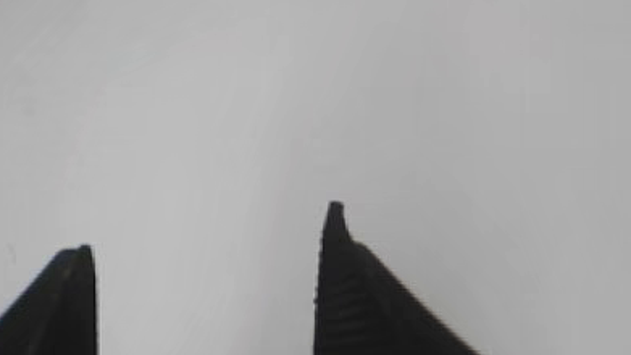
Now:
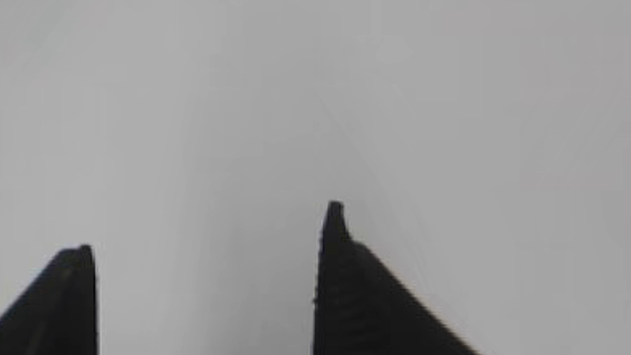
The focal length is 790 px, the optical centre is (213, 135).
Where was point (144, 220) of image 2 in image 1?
[250, 216]
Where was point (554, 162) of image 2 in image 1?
out of view
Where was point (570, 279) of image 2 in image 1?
out of view
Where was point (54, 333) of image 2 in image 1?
on the gripper
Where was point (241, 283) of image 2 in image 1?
hidden
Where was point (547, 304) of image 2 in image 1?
out of view
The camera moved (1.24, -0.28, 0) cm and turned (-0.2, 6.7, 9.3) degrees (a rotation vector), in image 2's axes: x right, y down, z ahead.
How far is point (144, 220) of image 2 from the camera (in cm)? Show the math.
Same point in image 1: (250, 216)
Lens distortion: small
With the camera's turn undone = (250, 216) rotated by (0.2, -6.7, -9.3) degrees = (170, 214)
Parallax in x = 170 - 144 = 26 px
Pixels from centre = 170 - 213 = -43 px
Depth = (focal length * move right - pixels from centre * move ahead) / parallax = (790 * 1.24 - (-43) * 0) / 26 = (979.6 - 0) / 26 = 979.6 / 26 = 37.7 cm
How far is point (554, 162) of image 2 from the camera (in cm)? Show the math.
Same point in image 1: out of view, so can't triangulate
Depth by eye: about 38.0 cm
